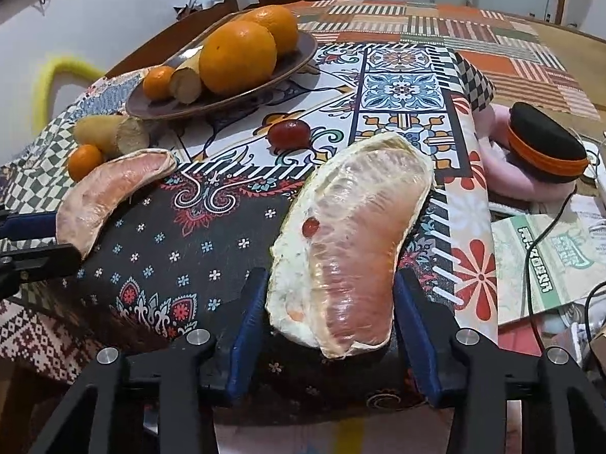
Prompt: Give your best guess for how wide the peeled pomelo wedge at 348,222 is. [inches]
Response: 1.9in

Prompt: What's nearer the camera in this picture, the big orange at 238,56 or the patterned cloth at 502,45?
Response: the big orange

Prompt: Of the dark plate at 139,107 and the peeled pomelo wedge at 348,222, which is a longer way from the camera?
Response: the dark plate

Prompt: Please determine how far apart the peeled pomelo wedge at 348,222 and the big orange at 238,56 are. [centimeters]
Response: 15.4cm

